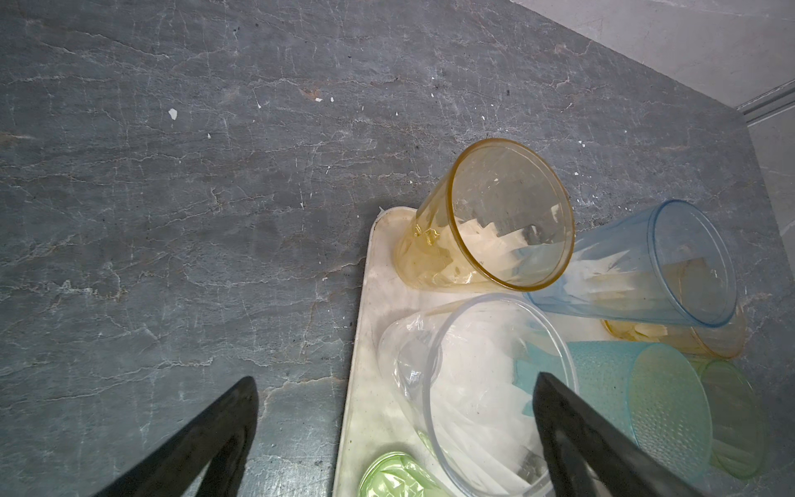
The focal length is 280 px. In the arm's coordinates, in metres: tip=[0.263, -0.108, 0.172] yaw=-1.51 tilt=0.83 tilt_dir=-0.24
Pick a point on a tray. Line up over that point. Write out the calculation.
Tray: at (377, 427)
Where the gripper would land: (338, 358)
Gap right in the image ≈ 0.035 m
Gap up in the image ≈ -0.051 m
Image right, in the arm's axes = (cos(yaw), sin(yaw)) = (cos(-1.51), sin(-1.51)) = (0.061, -0.998)
Image up, in the arm's axes = (-sin(yaw), cos(yaw)) = (0.998, 0.061)
Move = gap right × image right + gap up × image up = 0.035 × (0.061, -0.998) + (-0.051) × (0.998, 0.061) = (-0.049, -0.038) m
Target = tip + move = (0.263, -0.108) + (-0.049, -0.038) = (0.214, -0.146) m
Distance to move = √((-0.049)² + (-0.038)²) = 0.062 m
Lined up already (within 0.02 m)? 0.062 ≥ 0.02, so no
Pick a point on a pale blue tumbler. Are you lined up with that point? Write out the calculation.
Pale blue tumbler: at (650, 270)
Where the gripper would land: (338, 358)
Gap right in the image ≈ 0.183 m
Gap up in the image ≈ 0.056 m
Image right, in the arm's axes = (cos(yaw), sin(yaw)) = (cos(-1.51), sin(-1.51)) = (0.061, -0.998)
Image up, in the arm's axes = (-sin(yaw), cos(yaw)) = (0.998, 0.061)
Move = gap right × image right + gap up × image up = 0.183 × (0.061, -0.998) + 0.056 × (0.998, 0.061) = (0.067, -0.179) m
Target = tip + move = (0.263, -0.108) + (0.067, -0.179) = (0.330, -0.287) m
Distance to move = √(0.067² + (-0.179)²) = 0.191 m
Lined up (within 0.02 m)? 0.191 ≥ 0.02, so no
